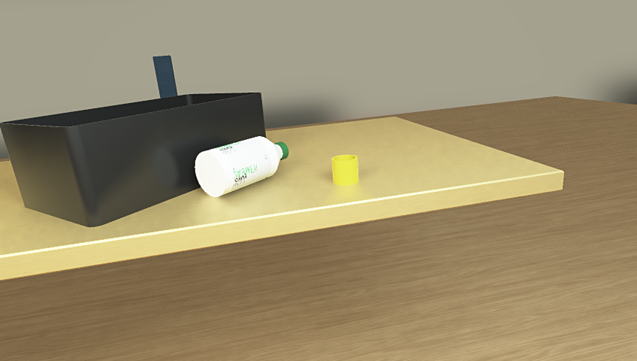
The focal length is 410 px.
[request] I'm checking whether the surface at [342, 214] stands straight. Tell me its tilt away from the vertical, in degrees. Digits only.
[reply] 0
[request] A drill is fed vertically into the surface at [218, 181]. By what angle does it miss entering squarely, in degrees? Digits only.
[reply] 90
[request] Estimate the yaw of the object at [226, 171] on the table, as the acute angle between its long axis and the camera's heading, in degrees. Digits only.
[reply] 39
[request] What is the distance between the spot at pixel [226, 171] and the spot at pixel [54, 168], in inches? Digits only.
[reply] 8.3
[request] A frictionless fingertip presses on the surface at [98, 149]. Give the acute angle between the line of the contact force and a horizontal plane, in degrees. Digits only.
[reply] 0
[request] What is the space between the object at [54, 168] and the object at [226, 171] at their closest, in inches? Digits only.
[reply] 0.9
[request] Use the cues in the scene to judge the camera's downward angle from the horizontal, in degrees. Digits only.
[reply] 17
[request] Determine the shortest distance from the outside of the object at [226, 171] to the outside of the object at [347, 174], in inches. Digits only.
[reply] 3.5
